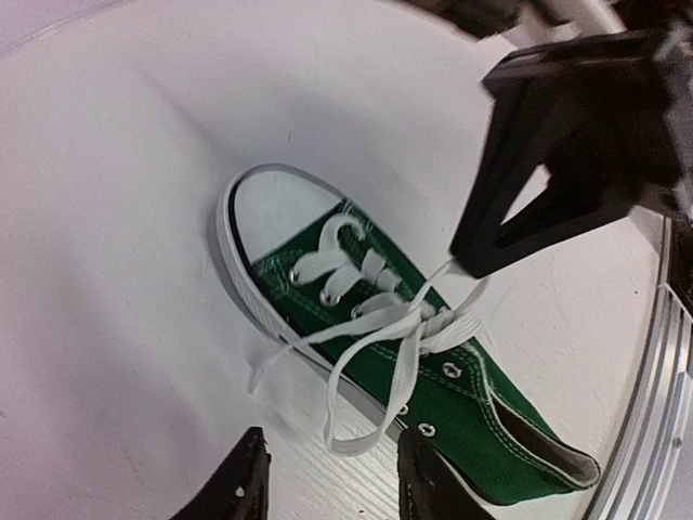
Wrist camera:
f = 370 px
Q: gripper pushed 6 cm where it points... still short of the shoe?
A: Yes.
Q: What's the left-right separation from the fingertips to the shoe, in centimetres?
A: Left: 0.5 cm.
